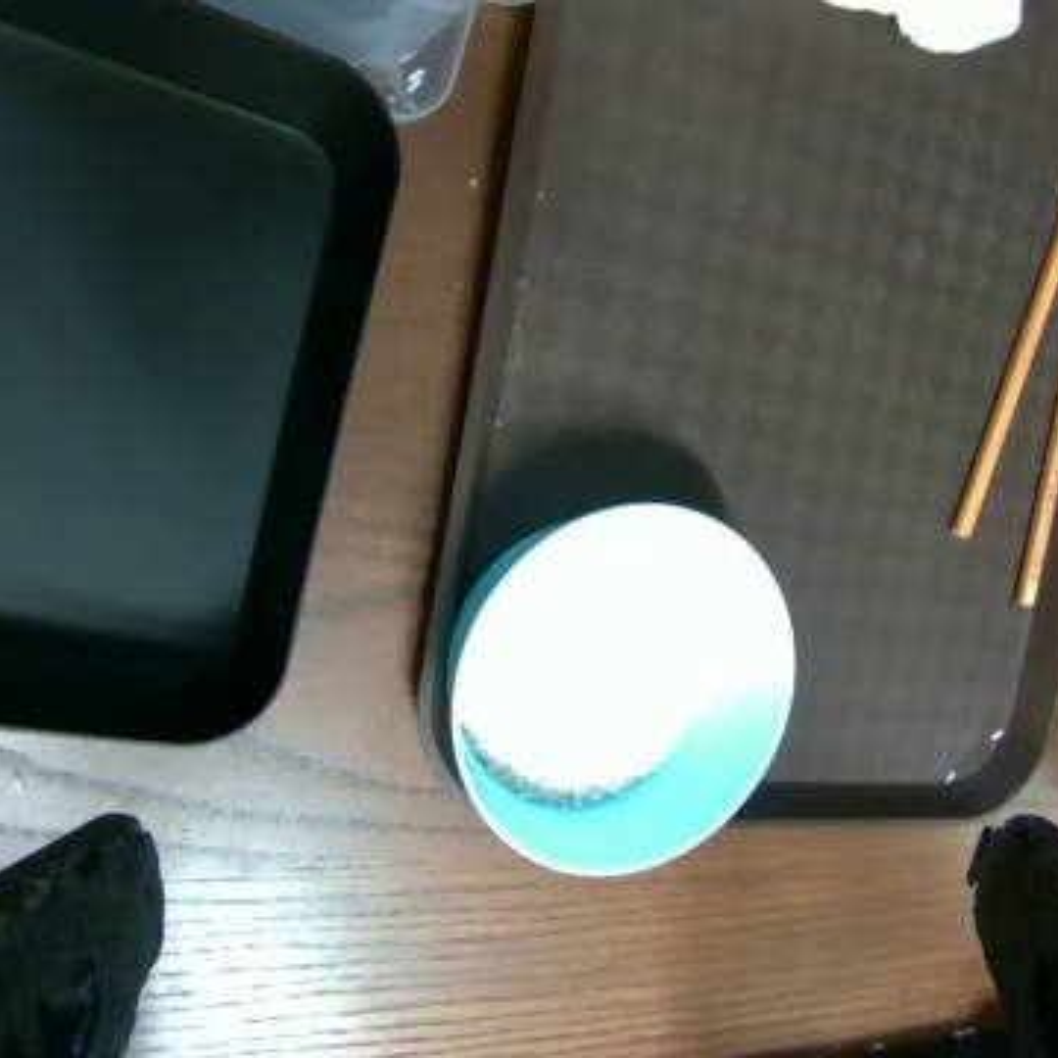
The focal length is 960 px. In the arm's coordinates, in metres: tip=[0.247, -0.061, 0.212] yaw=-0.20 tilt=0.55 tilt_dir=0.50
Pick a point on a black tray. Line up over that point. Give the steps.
Black tray: pixel (789, 189)
Spot straight below the gripper: (263, 565)
Error right in the image ≈ 0.188 m
Error up in the image ≈ 0.130 m
Image right, in the arm's axes = (cos(yaw), sin(yaw)) = (cos(-0.20), sin(-0.20)) = (0.980, -0.199)
Image up, in the arm's axes = (-sin(yaw), cos(yaw)) = (0.199, 0.980)
Move = error right × image right + error up × image up = 0.188 × (0.980, -0.199) + 0.130 × (0.199, 0.980) = (0.210, 0.090) m
Goal = tip + move = (0.247, -0.061) + (0.210, 0.090) = (0.457, 0.029) m
Distance to move = √(0.210² + 0.090²) = 0.228 m
Lined up before moving (within 0.02 m)? 0.228 ≥ 0.02, so no
